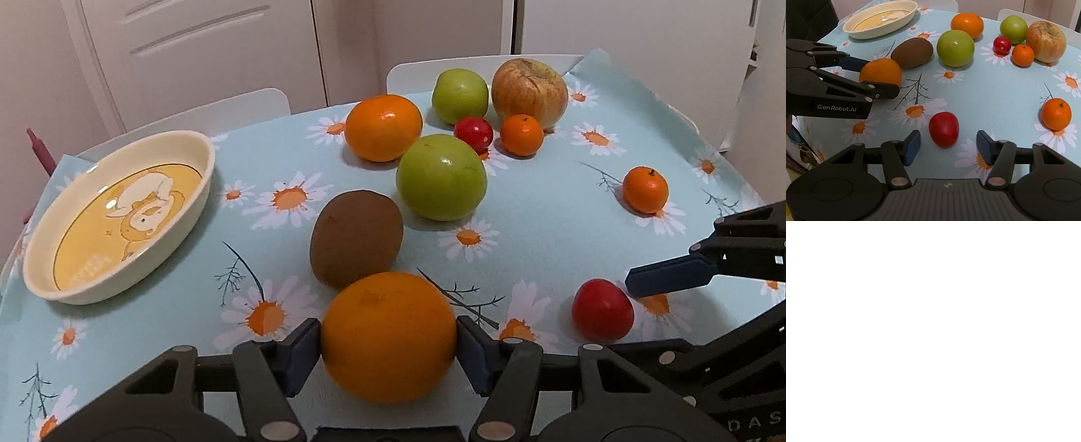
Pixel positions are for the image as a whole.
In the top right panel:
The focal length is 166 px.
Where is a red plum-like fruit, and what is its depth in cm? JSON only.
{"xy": [943, 129], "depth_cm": 15.1}
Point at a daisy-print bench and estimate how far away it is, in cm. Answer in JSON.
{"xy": [1000, 95], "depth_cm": 20.4}
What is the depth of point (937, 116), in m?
0.161
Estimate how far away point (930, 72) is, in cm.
24.1
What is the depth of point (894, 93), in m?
0.187
